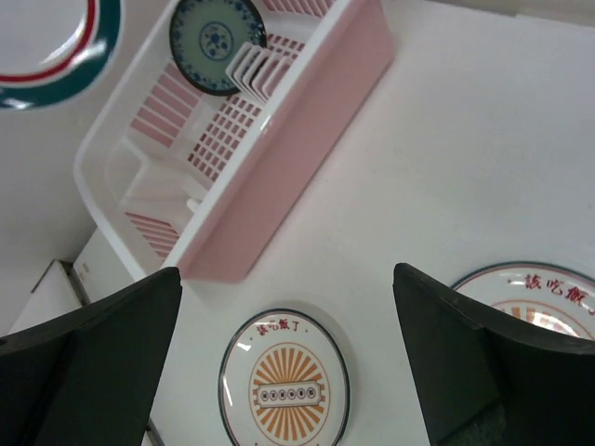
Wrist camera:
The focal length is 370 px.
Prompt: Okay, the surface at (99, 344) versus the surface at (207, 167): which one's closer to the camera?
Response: the surface at (99, 344)

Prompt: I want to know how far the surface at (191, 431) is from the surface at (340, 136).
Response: 17.3 in

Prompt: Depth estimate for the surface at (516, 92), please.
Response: 15.3 in

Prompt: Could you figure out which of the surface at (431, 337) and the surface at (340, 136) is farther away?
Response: the surface at (340, 136)

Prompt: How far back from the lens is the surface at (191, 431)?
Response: 19.0 in

